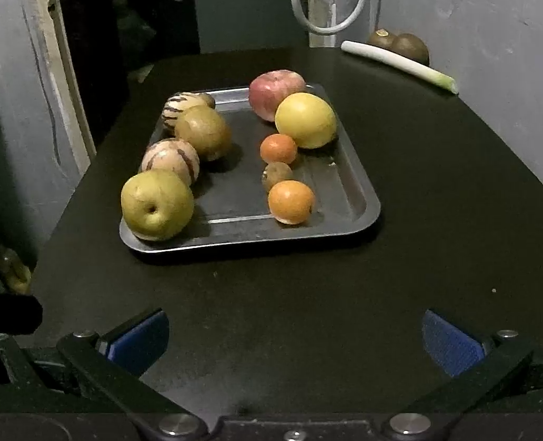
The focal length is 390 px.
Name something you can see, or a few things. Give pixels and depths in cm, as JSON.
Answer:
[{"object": "metal tray", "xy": [360, 217], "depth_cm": 30.4}, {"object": "white leek", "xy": [400, 64], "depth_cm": 56.8}, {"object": "table", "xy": [344, 290], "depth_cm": 26.0}, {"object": "yellow citrus", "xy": [305, 120], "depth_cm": 36.6}, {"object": "red apple", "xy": [277, 90], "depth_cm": 41.1}]

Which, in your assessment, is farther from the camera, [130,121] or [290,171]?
[130,121]

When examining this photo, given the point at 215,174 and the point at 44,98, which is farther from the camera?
the point at 44,98

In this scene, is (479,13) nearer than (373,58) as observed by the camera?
Yes

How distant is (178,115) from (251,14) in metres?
0.979

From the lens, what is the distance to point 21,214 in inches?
45.75

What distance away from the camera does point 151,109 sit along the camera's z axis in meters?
0.511

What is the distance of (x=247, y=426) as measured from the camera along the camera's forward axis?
55mm

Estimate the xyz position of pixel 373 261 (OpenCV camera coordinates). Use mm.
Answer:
(74, 30, 279)

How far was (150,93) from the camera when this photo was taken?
1.831 feet

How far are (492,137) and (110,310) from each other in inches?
17.24

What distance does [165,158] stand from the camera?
322mm

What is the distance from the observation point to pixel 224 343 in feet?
0.767

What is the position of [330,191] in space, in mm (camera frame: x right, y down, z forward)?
(51, -26, 341)

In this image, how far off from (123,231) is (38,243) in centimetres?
121.0

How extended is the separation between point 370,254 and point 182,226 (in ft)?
0.461

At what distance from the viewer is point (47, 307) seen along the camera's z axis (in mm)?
257

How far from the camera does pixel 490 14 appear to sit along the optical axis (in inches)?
14.73
